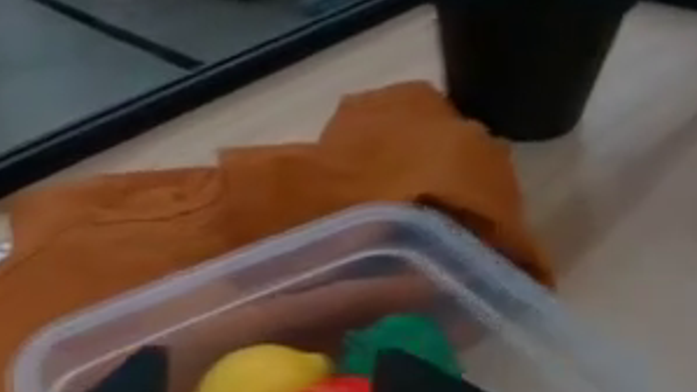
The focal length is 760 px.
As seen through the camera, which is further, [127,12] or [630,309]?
[127,12]

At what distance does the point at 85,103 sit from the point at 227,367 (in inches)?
91.75

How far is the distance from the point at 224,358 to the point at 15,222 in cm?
20.8

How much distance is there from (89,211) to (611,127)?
316 millimetres

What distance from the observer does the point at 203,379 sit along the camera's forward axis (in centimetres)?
27.3

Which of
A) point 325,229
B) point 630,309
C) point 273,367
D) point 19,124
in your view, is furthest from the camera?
point 19,124

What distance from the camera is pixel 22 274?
35.4 cm

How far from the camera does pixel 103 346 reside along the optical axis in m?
0.25

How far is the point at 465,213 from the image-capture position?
32.2 cm

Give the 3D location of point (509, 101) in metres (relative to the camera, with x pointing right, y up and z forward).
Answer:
(0.089, 0.053, 0.466)

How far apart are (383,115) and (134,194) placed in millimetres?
163

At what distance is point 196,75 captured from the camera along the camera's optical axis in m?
0.54

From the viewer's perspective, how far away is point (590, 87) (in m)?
0.49

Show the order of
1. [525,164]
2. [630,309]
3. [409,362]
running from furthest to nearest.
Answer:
[525,164], [630,309], [409,362]

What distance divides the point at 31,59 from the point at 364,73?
2.50 meters

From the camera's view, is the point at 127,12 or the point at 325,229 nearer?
the point at 325,229

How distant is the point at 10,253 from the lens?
377 mm

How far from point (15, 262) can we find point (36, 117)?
7.140 ft

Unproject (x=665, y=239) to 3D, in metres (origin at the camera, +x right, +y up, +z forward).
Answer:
(0.152, -0.022, 0.402)

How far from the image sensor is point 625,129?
0.49m

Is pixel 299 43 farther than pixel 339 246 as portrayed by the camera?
Yes

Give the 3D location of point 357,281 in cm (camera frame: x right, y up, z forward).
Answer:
(0.3, -3.4, 30.7)

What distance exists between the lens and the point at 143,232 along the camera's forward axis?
1.227 ft
